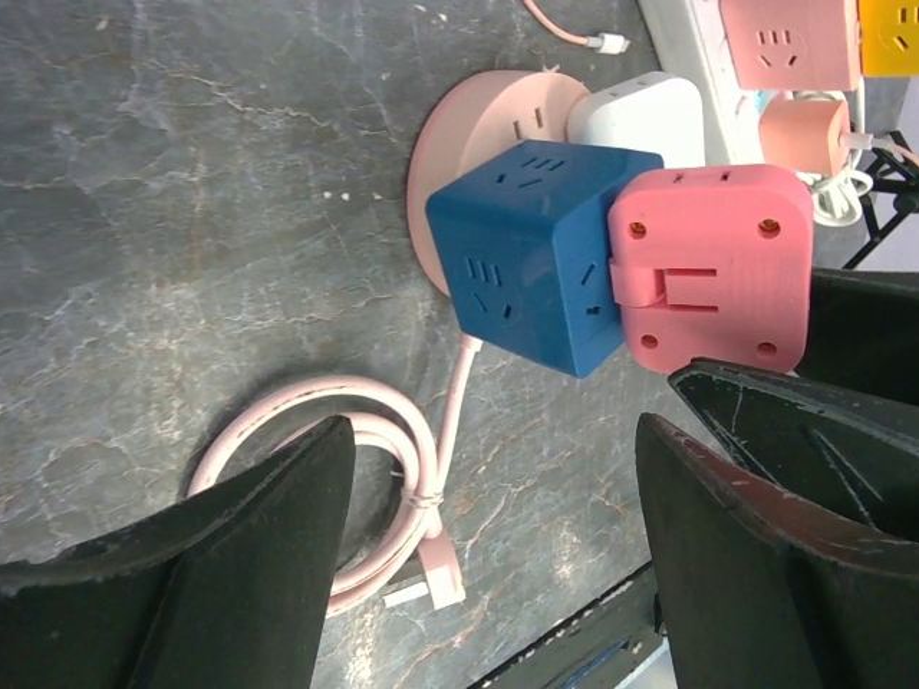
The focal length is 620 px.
Without any mirroring error, which side of the gripper does the white adapter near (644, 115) show up on in the camera image, left or right? Right
Which half, bottom or top, does the white adapter occupy after the frame is given a three-quarter turn anticlockwise? Bottom
